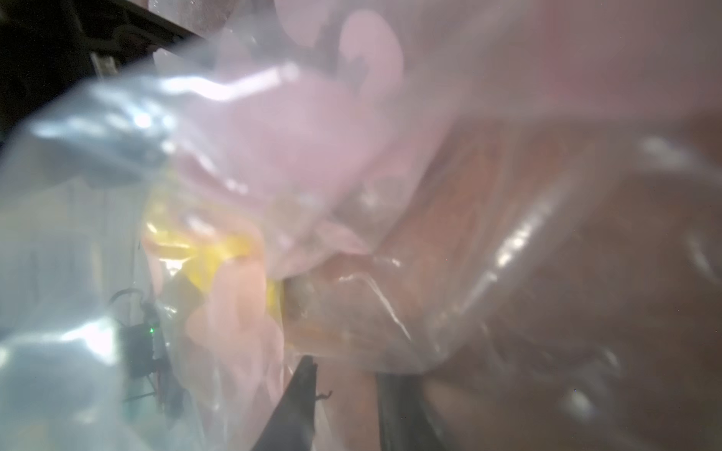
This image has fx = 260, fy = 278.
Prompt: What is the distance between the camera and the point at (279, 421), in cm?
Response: 6.3 cm

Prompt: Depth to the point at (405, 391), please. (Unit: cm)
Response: 6.9 cm

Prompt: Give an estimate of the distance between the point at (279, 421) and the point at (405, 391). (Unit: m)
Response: 0.033 m

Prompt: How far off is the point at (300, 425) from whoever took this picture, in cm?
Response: 6.2 cm

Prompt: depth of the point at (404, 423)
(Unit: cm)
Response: 6.3 cm

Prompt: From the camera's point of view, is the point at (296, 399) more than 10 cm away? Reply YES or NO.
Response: NO

